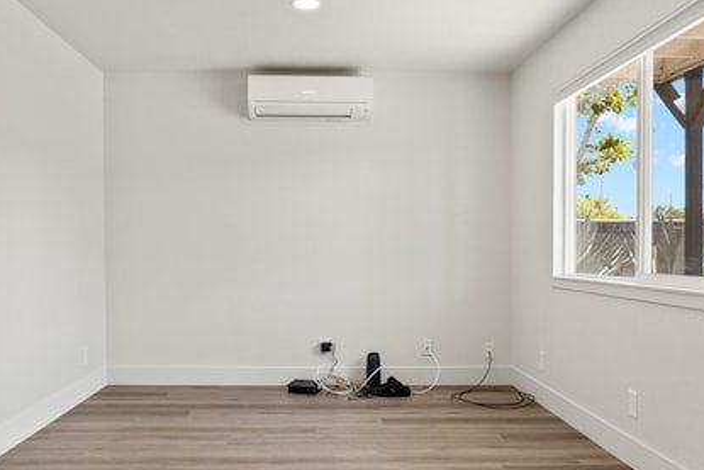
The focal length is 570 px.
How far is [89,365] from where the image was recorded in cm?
399

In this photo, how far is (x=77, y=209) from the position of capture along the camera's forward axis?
3.86m

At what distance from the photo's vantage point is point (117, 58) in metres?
4.07

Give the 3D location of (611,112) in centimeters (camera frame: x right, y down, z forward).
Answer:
(144, -68, 334)

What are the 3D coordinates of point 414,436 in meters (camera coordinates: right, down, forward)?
(0.35, 1.14, 3.20)

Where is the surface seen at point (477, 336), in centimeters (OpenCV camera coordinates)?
(97, 80, 450)

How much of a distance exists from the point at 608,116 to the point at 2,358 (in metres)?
3.54

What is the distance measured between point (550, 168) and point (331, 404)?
2150mm

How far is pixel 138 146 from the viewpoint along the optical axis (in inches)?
172

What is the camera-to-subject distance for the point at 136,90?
4.38 meters

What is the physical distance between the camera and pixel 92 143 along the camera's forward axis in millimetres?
4150

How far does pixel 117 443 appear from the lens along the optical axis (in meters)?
3.00

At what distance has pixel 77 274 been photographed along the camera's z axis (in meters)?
3.83

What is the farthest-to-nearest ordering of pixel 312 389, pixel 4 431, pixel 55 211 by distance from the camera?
pixel 312 389 > pixel 55 211 > pixel 4 431

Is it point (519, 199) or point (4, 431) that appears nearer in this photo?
point (4, 431)

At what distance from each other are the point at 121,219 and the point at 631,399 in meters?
3.61

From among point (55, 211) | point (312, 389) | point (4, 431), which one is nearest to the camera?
point (4, 431)

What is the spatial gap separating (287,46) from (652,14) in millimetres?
2126

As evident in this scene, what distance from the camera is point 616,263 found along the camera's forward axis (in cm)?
323

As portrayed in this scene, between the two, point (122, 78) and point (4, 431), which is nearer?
point (4, 431)

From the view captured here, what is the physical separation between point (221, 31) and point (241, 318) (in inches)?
81.4

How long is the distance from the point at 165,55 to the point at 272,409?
2.55m

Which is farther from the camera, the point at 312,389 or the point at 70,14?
the point at 312,389
